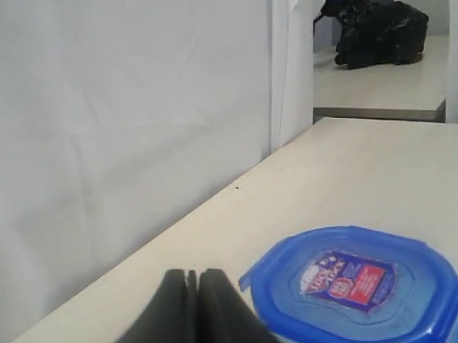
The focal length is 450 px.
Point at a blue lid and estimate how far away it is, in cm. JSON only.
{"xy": [371, 298], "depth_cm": 19.2}
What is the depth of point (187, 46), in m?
0.65
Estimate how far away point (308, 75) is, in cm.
92.0
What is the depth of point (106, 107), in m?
0.55
